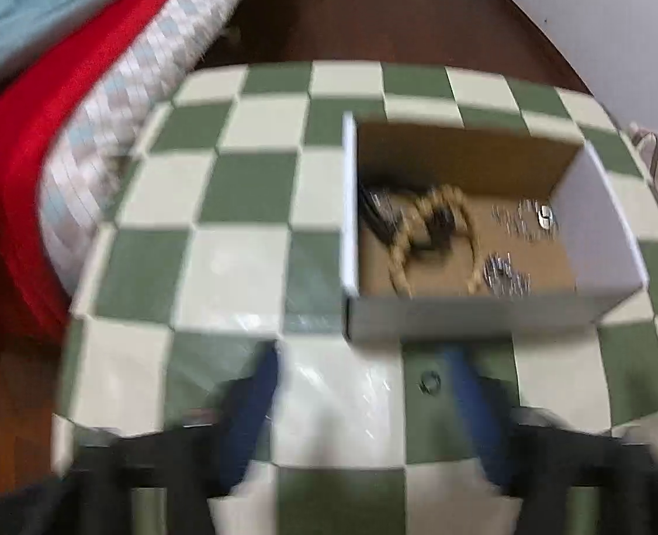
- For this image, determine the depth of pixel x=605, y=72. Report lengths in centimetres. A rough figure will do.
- 82 centimetres from the camera.
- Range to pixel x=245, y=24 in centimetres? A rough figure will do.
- About 127 centimetres from the camera.
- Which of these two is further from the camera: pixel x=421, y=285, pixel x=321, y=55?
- Pixel x=321, y=55, it's more distant.
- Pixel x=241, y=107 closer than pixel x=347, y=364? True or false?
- false
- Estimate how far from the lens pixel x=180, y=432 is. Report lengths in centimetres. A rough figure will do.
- Its depth is about 8 centimetres.
